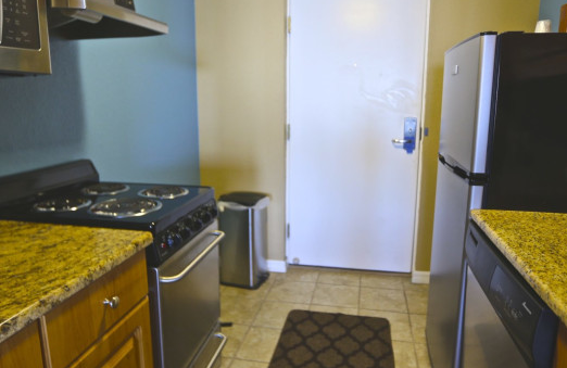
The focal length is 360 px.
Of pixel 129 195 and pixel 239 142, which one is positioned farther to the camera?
pixel 239 142

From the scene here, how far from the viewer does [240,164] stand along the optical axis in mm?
2936

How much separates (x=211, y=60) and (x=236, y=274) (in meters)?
1.63

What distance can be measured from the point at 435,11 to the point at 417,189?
126 cm

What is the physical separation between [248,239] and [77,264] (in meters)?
1.71

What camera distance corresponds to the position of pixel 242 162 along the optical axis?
2.93 metres

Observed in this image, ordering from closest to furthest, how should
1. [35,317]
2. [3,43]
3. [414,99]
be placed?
1. [35,317]
2. [3,43]
3. [414,99]

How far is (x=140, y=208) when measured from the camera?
136 centimetres

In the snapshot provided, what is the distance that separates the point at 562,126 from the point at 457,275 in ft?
2.21

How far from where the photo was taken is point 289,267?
304cm

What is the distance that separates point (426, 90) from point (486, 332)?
1829 mm

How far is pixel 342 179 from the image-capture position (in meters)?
2.79

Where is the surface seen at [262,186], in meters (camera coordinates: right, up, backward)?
(-0.16, -0.01, -2.93)

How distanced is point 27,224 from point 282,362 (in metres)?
1.35

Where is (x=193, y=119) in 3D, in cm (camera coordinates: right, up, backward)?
(-68, 50, -286)

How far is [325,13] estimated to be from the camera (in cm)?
258

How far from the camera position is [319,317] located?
7.70ft

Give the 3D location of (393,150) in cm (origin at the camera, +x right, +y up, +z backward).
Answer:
(83, 26, -264)

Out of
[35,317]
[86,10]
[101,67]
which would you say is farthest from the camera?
[101,67]

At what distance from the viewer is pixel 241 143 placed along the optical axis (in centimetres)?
290

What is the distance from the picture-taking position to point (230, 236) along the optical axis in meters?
2.66

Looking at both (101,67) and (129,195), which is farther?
(101,67)

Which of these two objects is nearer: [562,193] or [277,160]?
[562,193]
